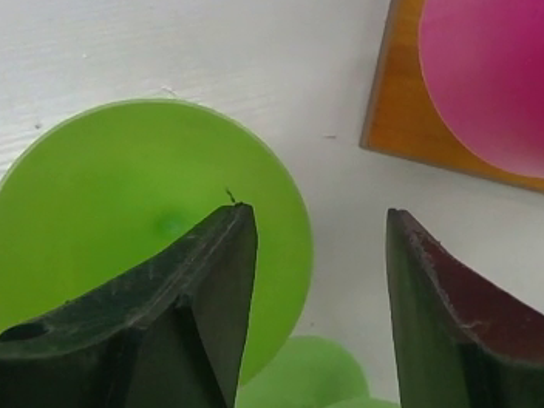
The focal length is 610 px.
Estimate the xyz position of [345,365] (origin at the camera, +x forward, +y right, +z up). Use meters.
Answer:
(0.338, 0.041, -0.088)

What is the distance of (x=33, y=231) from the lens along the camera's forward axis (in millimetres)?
163

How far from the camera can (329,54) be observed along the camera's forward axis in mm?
337

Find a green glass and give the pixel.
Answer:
[113,221]

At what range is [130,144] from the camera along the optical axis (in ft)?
0.542

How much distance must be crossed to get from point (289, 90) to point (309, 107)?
15mm

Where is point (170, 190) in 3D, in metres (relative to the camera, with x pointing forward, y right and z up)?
(0.169, -0.027, 0.004)

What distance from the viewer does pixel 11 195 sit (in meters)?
0.161

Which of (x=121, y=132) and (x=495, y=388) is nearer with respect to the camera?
(x=495, y=388)

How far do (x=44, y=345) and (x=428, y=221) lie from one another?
0.300 metres

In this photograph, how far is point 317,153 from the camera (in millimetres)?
337

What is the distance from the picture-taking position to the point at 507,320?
0.255ft

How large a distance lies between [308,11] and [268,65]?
0.039 metres

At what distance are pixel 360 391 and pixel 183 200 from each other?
21.3 centimetres

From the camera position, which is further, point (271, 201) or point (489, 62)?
point (271, 201)

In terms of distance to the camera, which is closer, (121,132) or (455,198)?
(121,132)

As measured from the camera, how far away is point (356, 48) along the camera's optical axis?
1.110 feet

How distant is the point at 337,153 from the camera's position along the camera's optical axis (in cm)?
33.9
